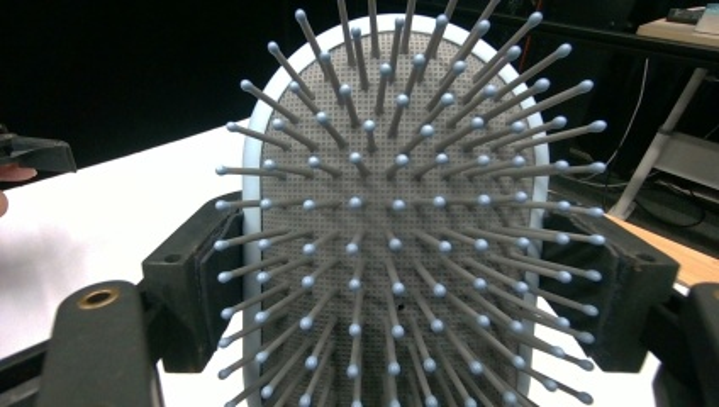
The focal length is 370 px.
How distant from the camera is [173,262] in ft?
0.225

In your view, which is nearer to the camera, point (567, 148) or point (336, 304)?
point (336, 304)

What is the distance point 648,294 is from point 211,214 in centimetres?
9.0

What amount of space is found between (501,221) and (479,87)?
0.031 meters

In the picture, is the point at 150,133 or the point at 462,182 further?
the point at 150,133

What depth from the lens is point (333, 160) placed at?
87 mm

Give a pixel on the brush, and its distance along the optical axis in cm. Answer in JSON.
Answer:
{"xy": [394, 211], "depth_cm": 8.6}

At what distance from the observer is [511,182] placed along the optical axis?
8.8 centimetres

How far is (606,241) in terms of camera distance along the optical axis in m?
0.073

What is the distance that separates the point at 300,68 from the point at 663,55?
1.049 metres

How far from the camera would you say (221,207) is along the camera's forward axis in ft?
0.277

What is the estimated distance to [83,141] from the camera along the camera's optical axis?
38.64 inches

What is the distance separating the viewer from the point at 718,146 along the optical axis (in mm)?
1248

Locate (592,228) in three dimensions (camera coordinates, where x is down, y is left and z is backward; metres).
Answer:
(0.005, -0.050, -0.078)

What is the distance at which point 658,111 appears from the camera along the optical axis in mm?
1377

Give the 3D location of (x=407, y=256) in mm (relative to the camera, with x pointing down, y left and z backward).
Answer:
(13, -12, -87)

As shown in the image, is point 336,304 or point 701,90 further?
point 701,90

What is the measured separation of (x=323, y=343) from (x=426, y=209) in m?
0.038
